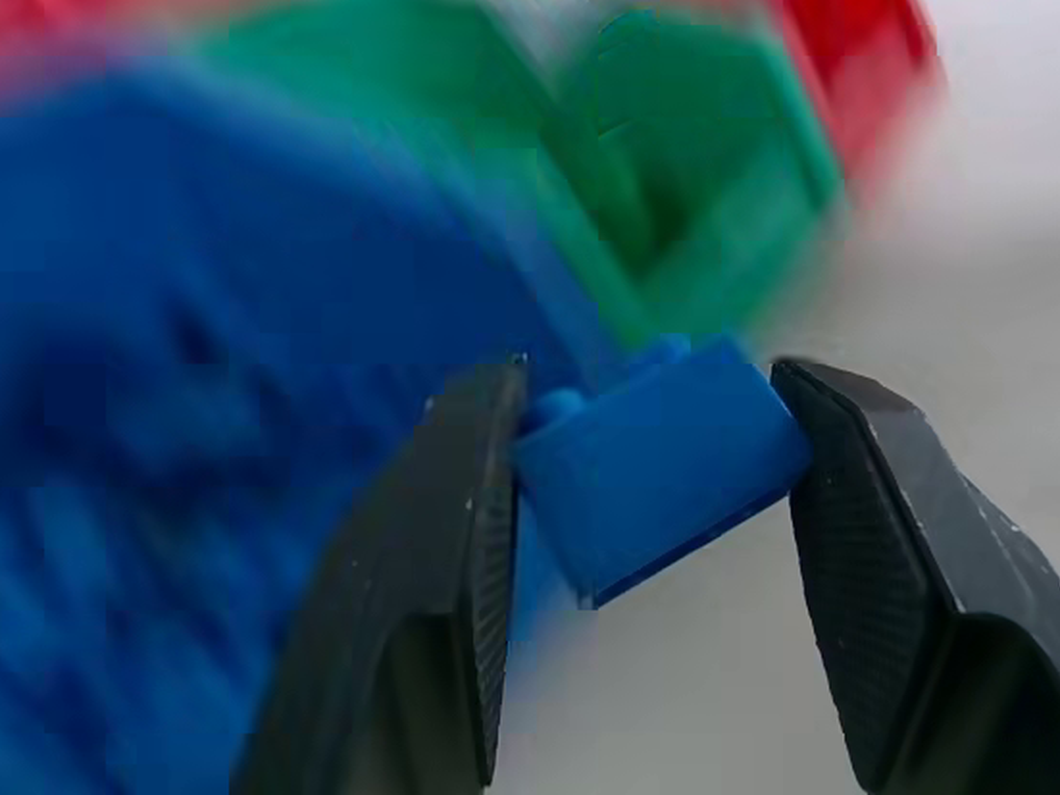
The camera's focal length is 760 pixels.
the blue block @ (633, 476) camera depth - 8.6 centimetres
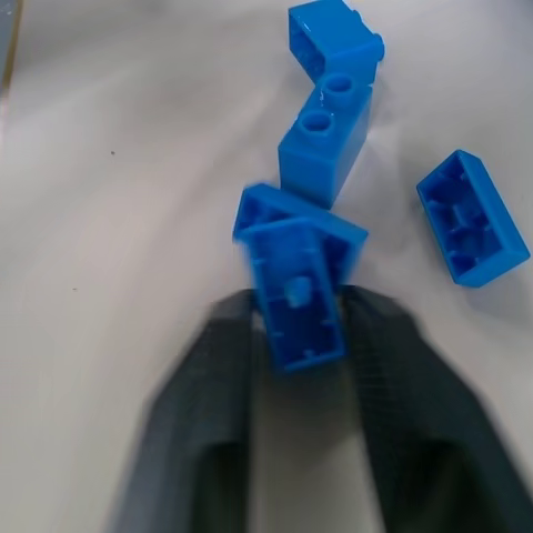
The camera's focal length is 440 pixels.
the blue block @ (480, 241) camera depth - 10.2 centimetres
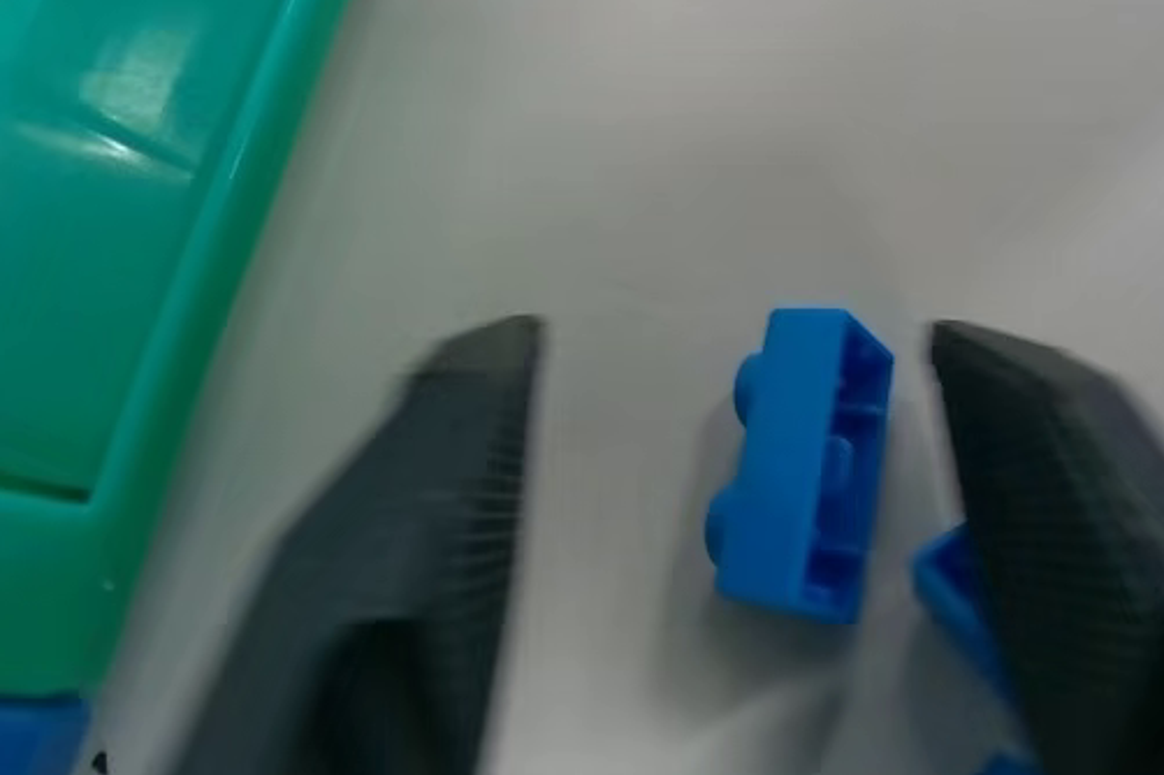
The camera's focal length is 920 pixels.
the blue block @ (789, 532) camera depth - 8.9 centimetres
